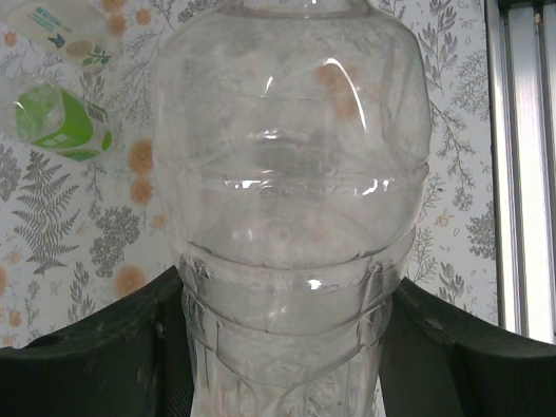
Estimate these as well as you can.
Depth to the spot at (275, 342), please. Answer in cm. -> 10.2 centimeters.
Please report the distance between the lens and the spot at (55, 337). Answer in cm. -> 7.4 centimeters.
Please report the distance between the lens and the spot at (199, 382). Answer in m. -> 0.119 meters.
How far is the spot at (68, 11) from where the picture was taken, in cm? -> 42.6 centimeters.
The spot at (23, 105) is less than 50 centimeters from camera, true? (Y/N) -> Y.
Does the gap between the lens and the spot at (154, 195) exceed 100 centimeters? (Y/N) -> N.
